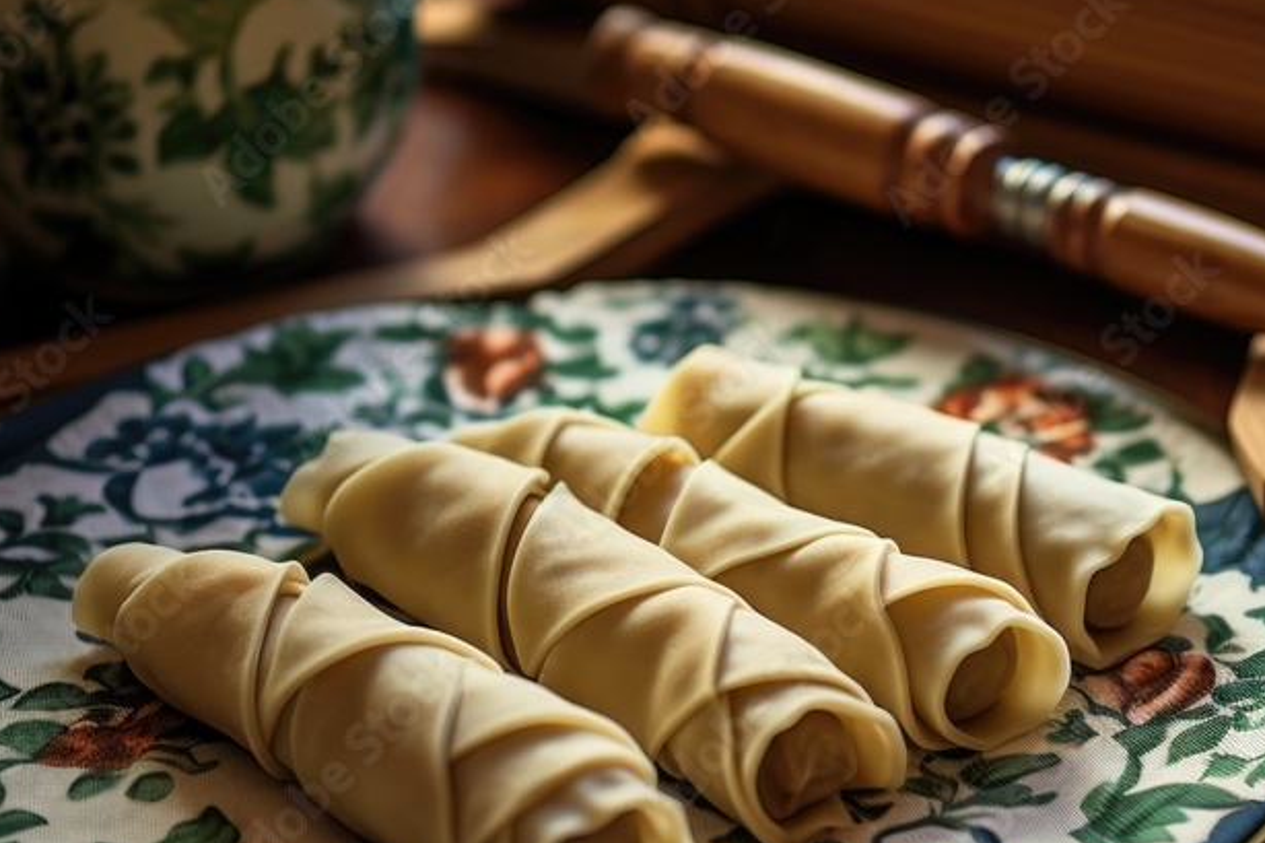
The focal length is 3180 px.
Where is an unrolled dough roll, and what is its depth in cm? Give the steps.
Pixel: (602, 625)
Opposite edges: (318, 458), (886, 786)
Size in pixels = √((886 - 318)² + (786 - 458)²) = 656 px
Physical size ≈ 11.1 cm
Depth = focal length · physical size / size in pixels = 3180 · 11.1 / 656 = 53.8 cm
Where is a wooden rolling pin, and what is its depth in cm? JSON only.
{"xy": [1033, 196], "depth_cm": 64.3}
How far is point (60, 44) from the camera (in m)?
0.63
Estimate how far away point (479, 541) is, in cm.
55.9
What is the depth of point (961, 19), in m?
0.69
